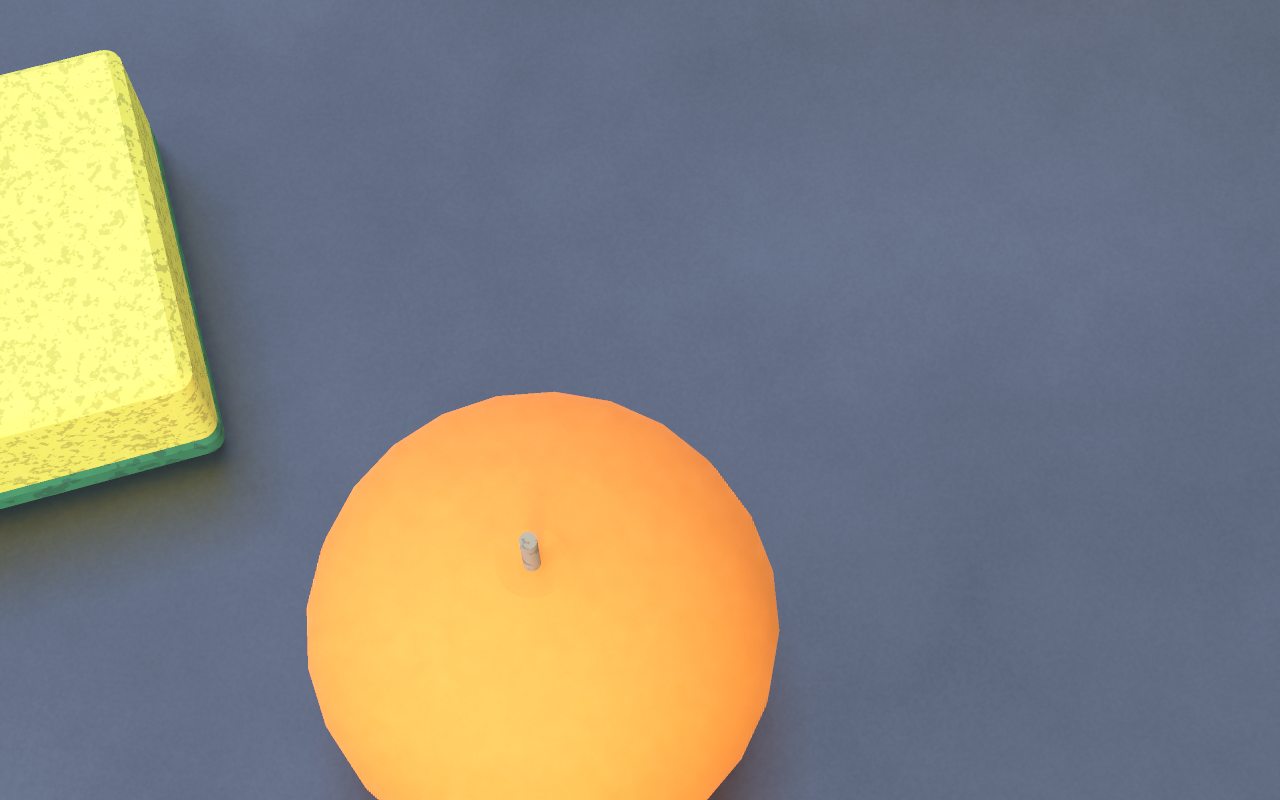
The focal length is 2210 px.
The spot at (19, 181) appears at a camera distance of 36.8 centimeters.
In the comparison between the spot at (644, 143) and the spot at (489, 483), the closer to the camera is the spot at (489, 483).
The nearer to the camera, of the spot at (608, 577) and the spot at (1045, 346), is the spot at (608, 577).
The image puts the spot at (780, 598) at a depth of 37.3 centimeters.
